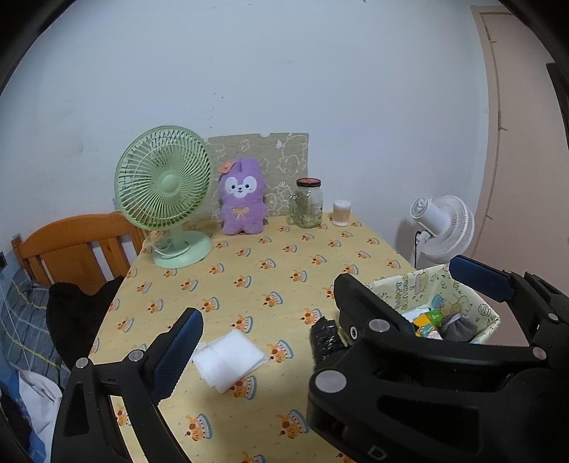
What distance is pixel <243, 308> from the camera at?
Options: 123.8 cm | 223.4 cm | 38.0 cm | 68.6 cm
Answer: 38.0 cm
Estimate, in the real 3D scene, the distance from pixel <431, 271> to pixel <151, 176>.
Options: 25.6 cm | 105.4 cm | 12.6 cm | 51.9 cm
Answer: 51.9 cm
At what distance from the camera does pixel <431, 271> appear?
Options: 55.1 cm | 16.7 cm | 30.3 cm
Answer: 30.3 cm
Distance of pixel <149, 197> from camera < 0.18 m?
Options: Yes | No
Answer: No
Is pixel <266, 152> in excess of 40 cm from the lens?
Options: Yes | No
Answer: Yes
